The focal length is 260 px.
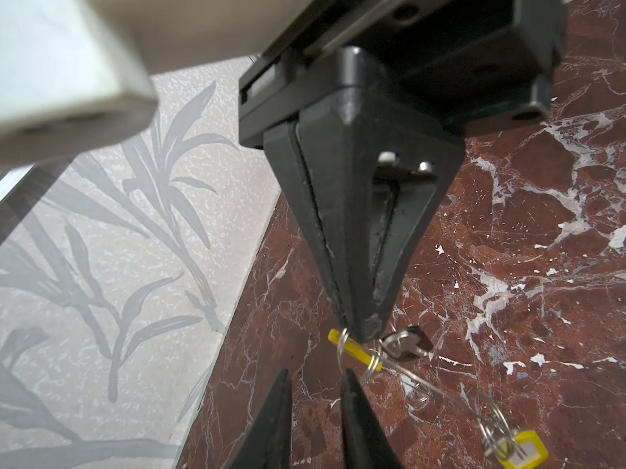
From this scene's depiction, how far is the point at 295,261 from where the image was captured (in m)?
0.510

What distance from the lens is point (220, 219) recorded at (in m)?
0.596

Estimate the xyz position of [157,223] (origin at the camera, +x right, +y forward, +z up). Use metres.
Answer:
(-0.292, 0.499, 0.019)

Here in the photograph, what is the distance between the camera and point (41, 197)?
0.386m

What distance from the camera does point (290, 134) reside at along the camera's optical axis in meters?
0.086

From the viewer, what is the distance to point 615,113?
0.964ft

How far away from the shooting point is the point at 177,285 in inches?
20.26

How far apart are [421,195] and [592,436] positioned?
252 mm

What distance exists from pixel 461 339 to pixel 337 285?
25.6cm

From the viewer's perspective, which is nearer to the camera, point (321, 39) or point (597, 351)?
point (321, 39)

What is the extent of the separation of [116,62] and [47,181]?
505 millimetres

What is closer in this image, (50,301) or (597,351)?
(597,351)

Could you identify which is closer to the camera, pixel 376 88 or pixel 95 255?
pixel 376 88

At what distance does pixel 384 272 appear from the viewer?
0.341 ft

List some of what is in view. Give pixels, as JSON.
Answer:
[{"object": "yellow tag", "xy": [519, 448]}, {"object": "keyring", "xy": [355, 351]}, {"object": "black-fob key", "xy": [409, 343]}]

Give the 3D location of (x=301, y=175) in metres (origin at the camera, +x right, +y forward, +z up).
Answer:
(-0.004, 0.089, 0.018)

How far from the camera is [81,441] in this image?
395mm

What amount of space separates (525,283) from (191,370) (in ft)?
1.826
